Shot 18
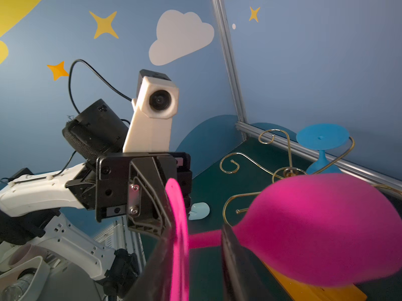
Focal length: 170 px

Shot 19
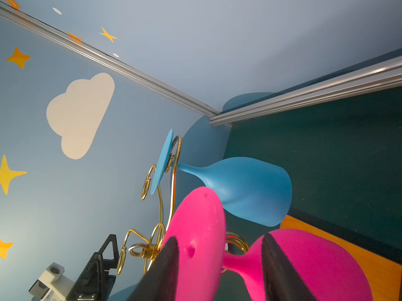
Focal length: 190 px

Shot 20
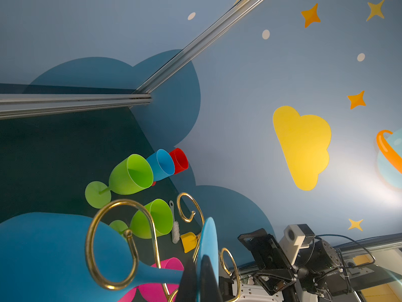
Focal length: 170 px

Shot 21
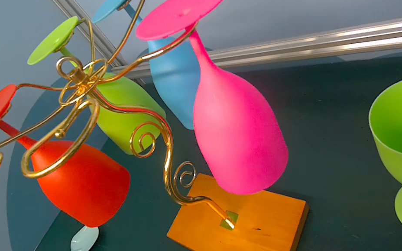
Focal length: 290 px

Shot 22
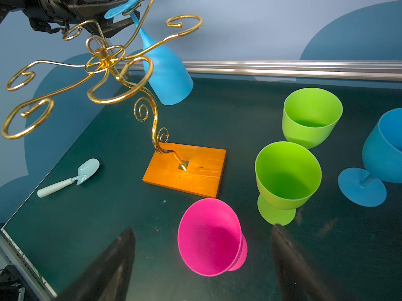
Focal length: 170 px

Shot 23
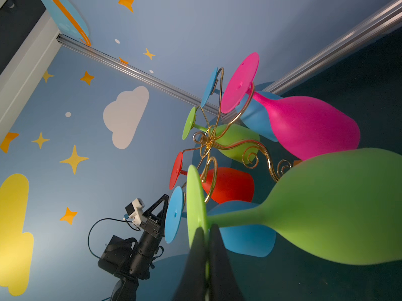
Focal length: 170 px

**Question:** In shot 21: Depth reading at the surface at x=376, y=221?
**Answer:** about 14.4 in

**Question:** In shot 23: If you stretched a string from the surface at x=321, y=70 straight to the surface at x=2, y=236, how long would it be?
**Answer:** about 47.7 in

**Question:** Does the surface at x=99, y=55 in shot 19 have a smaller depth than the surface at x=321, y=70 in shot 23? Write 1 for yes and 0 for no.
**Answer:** 0

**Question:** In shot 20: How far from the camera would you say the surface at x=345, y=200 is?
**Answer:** about 28.0 in

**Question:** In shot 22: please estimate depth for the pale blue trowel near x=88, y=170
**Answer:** about 22.1 in

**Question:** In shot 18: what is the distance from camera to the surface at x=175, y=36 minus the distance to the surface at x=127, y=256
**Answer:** about 5.1 in

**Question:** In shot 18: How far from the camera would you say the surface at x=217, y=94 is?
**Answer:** about 33.5 in

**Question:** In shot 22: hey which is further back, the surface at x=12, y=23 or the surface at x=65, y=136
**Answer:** the surface at x=65, y=136

